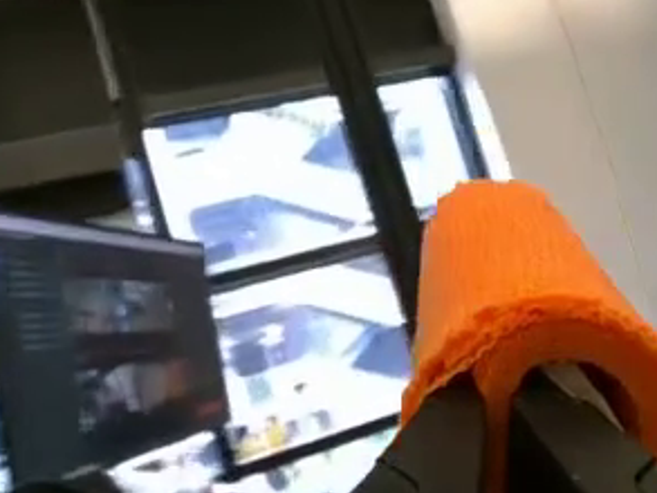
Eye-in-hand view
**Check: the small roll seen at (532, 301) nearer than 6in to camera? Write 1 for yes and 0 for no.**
1

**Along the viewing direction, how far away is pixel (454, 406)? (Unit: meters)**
around 0.089m

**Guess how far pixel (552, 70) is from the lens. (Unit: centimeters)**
around 364.1cm

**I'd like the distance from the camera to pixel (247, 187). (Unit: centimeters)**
around 364.5cm

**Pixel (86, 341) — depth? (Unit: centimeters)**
around 108.6cm

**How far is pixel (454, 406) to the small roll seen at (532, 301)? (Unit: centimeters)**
around 1.8cm

